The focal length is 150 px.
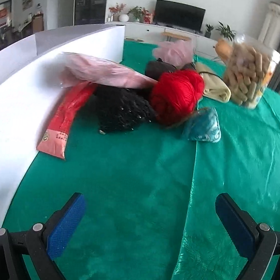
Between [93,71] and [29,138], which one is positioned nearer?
[93,71]

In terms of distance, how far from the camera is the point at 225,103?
26.1cm

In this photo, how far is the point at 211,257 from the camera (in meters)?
0.09

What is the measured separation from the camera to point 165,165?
0.16m

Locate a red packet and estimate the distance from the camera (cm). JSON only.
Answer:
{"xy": [66, 118], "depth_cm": 15.4}

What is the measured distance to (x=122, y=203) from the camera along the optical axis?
5.00 inches

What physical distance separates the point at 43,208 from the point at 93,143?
9.0cm

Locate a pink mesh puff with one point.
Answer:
[174,51]

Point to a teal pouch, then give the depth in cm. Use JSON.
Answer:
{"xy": [203, 127], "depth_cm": 16.6}

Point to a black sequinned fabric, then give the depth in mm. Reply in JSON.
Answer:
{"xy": [121, 108], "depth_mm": 161}

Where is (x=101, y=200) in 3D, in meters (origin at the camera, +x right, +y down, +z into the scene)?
(-0.035, 0.054, 0.127)

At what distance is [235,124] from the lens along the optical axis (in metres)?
0.22

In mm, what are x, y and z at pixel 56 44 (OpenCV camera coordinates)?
(-236, -266, 317)

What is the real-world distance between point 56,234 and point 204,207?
0.13 meters

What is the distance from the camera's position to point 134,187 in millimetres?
139

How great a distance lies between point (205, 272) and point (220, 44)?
2089mm

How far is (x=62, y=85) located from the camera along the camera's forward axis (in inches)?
5.23

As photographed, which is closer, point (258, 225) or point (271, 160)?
point (258, 225)

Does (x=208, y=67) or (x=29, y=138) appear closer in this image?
(x=29, y=138)

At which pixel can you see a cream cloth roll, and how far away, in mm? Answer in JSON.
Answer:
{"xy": [213, 84], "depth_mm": 243}

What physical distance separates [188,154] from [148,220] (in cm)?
9.0

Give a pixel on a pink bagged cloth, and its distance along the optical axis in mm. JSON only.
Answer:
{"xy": [103, 72], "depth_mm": 109}

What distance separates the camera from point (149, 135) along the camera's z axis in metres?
0.18
